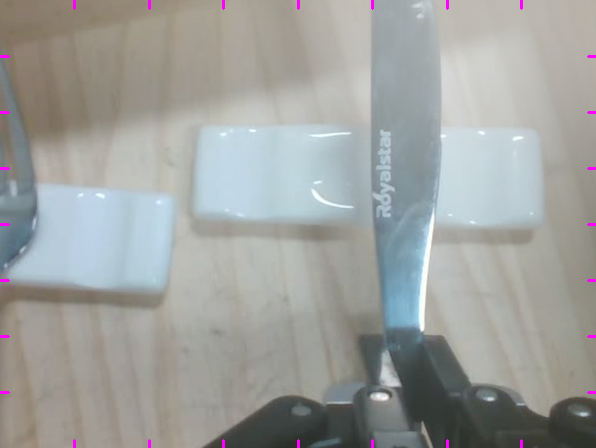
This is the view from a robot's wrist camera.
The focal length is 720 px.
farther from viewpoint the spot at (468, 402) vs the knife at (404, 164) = knife at (404, 164)
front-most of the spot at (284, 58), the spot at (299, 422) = spot at (299, 422)
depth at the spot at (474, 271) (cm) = 24.8
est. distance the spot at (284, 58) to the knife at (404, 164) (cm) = 10.3
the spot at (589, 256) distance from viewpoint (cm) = 24.8
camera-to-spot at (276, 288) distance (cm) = 24.8
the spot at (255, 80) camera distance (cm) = 26.5
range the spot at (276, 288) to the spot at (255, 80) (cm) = 7.7
